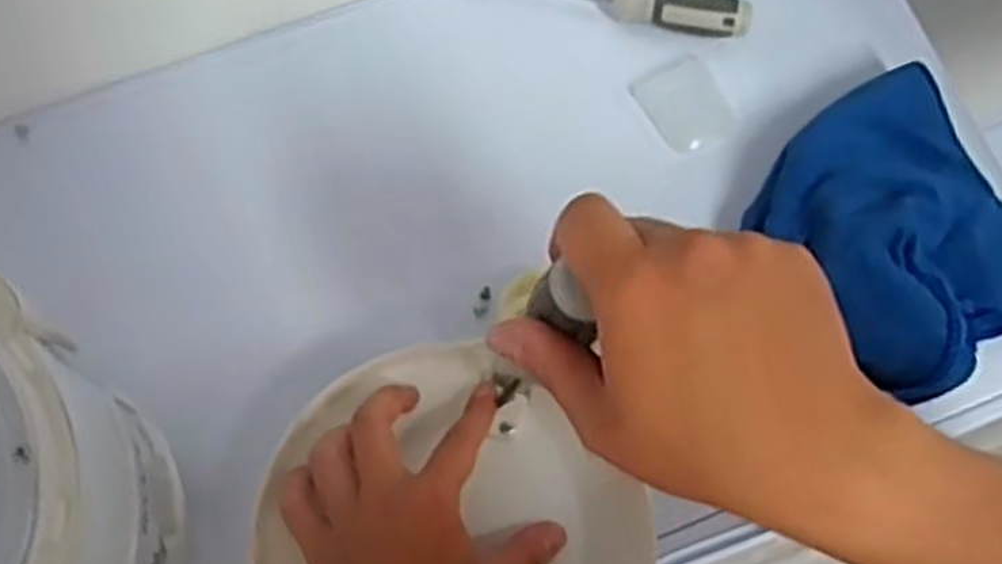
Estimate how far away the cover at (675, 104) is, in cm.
66.2
